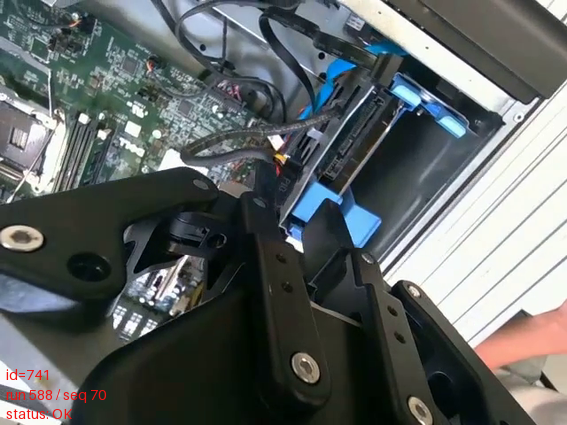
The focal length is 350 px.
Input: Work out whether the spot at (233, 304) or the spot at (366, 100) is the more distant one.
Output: The spot at (366, 100)
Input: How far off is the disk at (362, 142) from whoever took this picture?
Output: Roughly 8.1 inches
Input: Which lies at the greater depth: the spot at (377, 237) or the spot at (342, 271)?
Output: The spot at (377, 237)
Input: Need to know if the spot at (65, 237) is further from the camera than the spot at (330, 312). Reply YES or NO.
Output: NO
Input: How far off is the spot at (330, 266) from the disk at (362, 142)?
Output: Roughly 4.1 inches
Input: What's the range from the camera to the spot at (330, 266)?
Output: Roughly 5.0 inches
